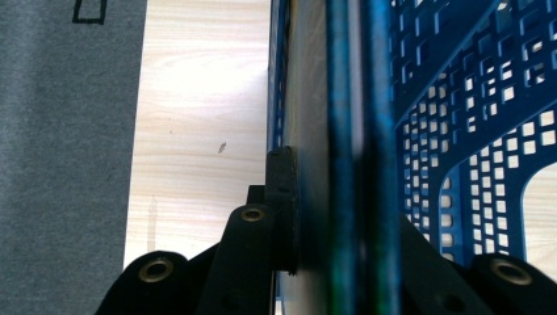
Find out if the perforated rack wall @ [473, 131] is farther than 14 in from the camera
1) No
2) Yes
1
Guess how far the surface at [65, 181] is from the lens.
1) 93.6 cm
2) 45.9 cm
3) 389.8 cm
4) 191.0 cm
1
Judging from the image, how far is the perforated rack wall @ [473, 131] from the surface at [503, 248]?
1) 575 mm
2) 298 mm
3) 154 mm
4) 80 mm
3
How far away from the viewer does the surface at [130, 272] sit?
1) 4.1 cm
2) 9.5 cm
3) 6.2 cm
3
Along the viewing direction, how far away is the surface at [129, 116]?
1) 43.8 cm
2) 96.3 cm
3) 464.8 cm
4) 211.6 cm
2
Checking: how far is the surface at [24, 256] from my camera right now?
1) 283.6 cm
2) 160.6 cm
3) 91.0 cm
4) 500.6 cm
3
